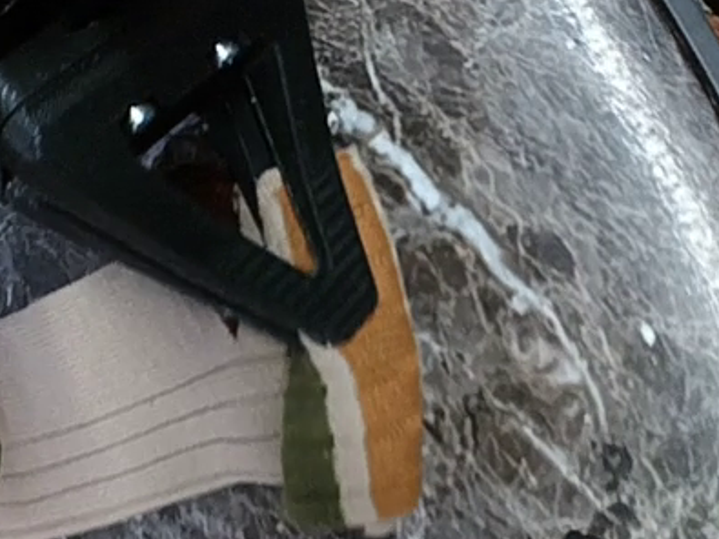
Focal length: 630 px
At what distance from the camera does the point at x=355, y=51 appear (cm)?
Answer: roughly 16 cm
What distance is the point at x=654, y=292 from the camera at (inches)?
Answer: roughly 6 in
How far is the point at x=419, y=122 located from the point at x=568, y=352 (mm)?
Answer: roughly 68 mm
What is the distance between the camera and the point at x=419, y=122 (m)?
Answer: roughly 0.16 m
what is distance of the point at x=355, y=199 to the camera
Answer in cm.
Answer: roughly 14 cm
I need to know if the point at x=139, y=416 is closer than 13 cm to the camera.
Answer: no
